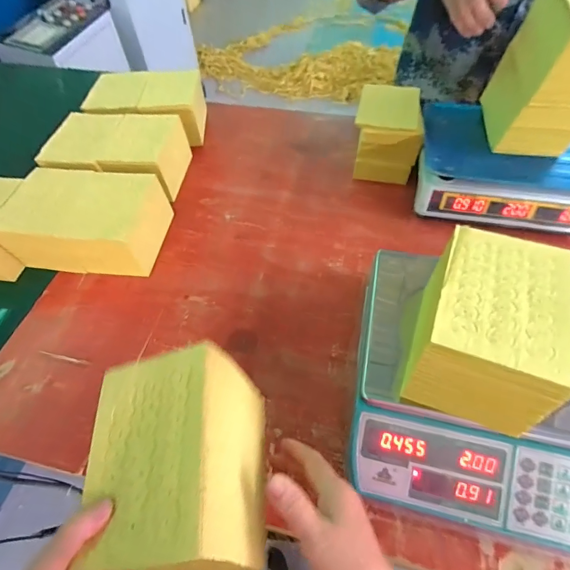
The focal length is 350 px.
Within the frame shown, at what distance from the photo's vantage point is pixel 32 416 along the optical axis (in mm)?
507

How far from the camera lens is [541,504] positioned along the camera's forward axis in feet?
1.226

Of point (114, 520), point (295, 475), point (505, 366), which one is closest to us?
point (114, 520)

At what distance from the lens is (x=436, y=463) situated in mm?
394

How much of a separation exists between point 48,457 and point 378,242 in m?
0.633

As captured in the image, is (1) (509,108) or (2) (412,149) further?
(2) (412,149)

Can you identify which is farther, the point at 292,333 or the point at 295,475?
the point at 292,333

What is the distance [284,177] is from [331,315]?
379 mm

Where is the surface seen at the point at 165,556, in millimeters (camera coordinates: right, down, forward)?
(-81, 184, 240)

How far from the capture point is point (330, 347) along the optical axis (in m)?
0.545

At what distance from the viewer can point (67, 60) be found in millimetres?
1669

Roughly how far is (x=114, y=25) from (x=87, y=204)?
5.939ft

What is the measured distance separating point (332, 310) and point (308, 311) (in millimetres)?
39

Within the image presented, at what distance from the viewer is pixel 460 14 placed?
58.6cm

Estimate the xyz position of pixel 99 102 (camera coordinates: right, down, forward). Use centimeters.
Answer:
(-41.0, -40.2, 78.1)

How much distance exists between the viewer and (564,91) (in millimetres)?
521

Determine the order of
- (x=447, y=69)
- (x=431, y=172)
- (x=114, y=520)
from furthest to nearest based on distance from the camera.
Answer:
(x=447, y=69) > (x=431, y=172) > (x=114, y=520)

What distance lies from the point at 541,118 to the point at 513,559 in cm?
61.4

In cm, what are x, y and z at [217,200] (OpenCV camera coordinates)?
(-14.2, -17.8, 74.9)

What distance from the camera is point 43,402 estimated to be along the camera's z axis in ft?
1.689

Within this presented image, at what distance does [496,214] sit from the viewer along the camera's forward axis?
63.4 cm

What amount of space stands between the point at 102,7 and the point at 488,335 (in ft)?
8.109

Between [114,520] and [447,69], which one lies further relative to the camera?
[447,69]
